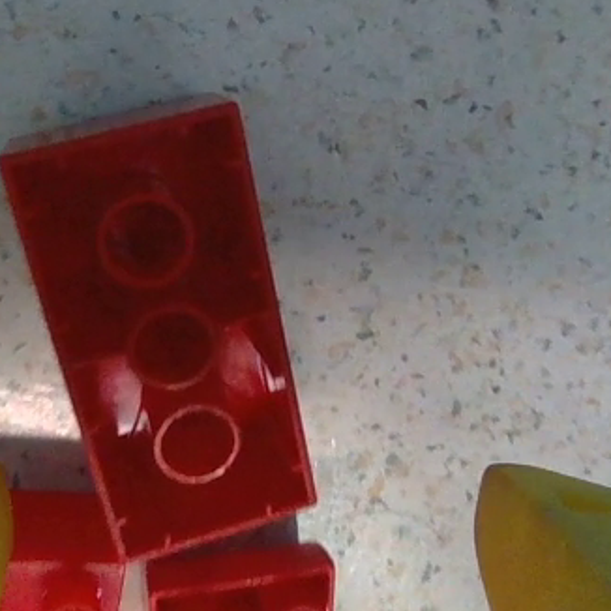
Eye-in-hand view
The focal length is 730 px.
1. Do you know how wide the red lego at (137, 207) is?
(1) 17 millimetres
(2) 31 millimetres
(2) 31 millimetres
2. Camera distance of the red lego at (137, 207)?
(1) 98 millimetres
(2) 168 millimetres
(1) 98 millimetres
